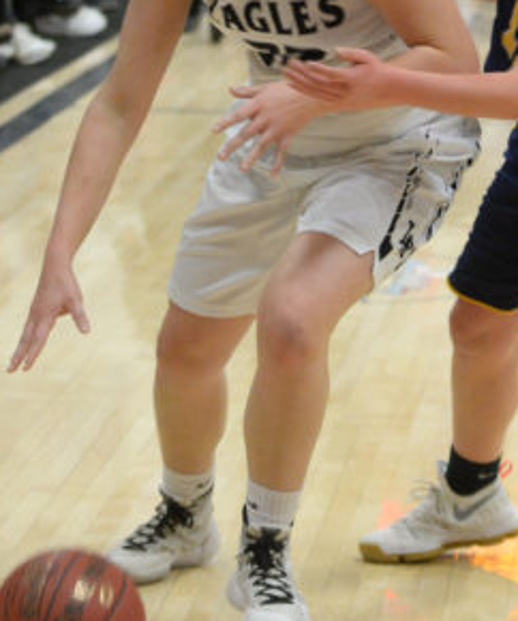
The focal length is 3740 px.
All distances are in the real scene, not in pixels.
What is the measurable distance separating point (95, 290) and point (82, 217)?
431cm

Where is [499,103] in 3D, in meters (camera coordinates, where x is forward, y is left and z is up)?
(6.13, -0.40, 0.34)

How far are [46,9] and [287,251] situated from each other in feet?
41.5

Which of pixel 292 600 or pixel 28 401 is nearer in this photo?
pixel 292 600

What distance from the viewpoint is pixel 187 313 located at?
6.84m

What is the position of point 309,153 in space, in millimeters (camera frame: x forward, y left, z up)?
(6794, -91, 286)

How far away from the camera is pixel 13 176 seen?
1357 cm

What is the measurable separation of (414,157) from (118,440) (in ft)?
6.65

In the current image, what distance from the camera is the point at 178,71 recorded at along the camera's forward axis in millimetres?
17485

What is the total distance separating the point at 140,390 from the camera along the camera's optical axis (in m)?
9.34

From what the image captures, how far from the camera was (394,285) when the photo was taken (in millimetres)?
11289

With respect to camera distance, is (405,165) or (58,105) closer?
(405,165)

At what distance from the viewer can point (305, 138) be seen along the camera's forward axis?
267 inches

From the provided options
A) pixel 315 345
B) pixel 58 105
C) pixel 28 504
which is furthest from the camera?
pixel 58 105

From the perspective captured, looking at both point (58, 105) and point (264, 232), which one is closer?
point (264, 232)

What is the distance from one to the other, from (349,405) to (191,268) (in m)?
2.48

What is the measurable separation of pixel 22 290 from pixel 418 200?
13.9 feet

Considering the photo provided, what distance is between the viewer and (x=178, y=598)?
7104 mm

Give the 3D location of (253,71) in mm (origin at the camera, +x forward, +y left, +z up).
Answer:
(6925, 10, 443)

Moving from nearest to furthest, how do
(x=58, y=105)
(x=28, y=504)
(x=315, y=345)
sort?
(x=315, y=345) → (x=28, y=504) → (x=58, y=105)

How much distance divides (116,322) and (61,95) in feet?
19.9

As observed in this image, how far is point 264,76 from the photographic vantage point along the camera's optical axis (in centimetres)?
688

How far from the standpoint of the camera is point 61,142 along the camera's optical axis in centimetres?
1465
